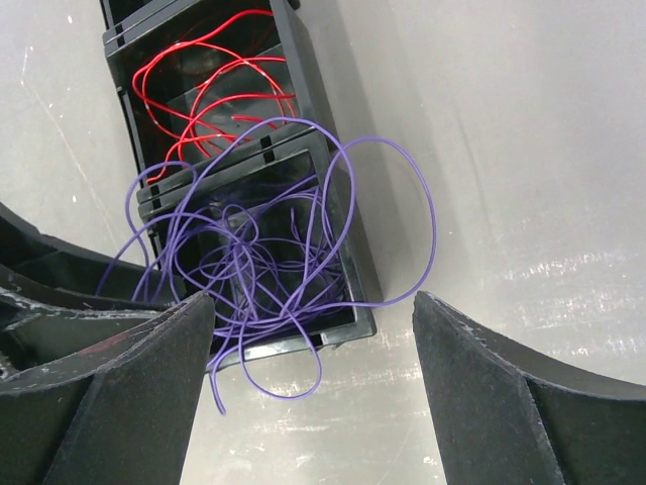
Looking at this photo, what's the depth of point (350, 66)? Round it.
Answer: 30 cm, roughly.
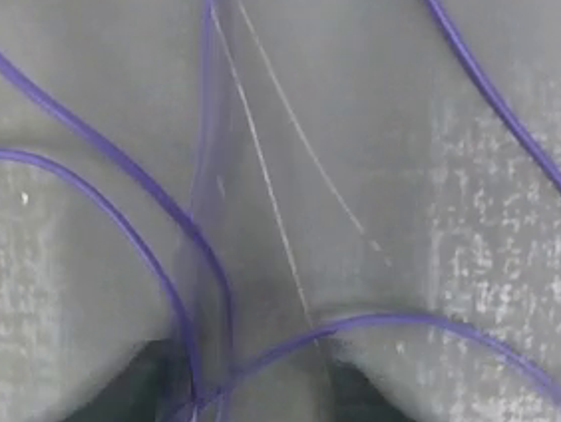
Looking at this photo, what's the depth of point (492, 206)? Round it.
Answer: 15 cm, roughly.
